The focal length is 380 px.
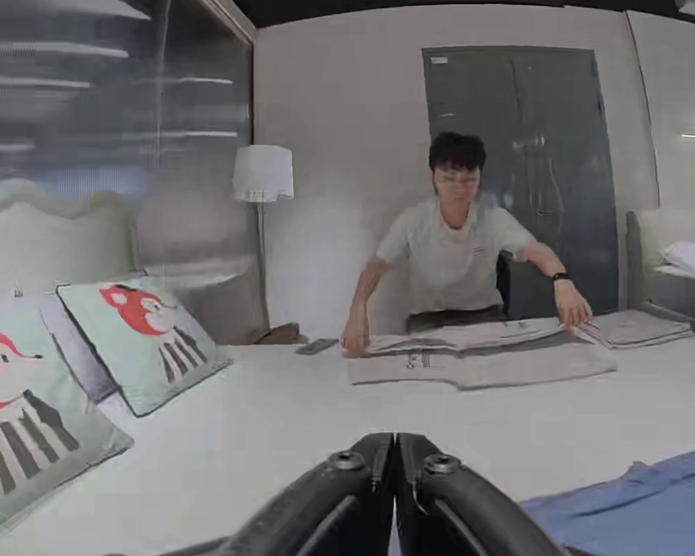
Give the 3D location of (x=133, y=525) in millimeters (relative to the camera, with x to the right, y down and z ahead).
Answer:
(-310, 338, 414)

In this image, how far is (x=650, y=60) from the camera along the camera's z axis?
219.5cm

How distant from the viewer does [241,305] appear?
2.527m

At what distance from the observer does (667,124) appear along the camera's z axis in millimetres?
2236

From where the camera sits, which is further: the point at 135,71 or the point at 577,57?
the point at 577,57

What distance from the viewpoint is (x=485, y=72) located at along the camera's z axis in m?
2.520

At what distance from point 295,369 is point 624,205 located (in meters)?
2.793

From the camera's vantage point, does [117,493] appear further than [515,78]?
No

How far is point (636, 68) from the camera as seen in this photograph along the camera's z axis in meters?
2.260

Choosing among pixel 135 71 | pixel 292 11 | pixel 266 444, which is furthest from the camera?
pixel 292 11

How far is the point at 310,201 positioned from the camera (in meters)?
2.806

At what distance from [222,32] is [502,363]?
2770 mm

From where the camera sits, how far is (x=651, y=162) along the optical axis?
7.658 feet

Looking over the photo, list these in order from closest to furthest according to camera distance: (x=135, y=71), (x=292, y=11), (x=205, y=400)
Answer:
(x=205, y=400), (x=135, y=71), (x=292, y=11)

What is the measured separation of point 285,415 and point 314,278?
2093mm

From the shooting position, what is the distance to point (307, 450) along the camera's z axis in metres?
0.621

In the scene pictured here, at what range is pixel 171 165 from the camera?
186.7cm

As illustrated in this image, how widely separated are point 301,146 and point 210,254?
112.5cm

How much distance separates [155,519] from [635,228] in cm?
314.1

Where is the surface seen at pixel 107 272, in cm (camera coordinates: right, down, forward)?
(-90.7, -1.9, 128.5)

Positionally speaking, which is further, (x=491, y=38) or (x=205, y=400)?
(x=491, y=38)

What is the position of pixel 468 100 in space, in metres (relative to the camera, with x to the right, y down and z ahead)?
(0.868, -1.337, 2.569)

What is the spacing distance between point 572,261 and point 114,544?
3.012 metres
